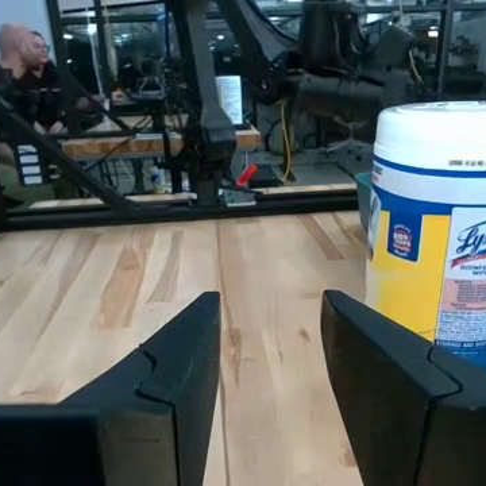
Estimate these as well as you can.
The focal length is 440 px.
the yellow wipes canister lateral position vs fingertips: 8 centimeters right
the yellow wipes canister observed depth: 18 centimeters
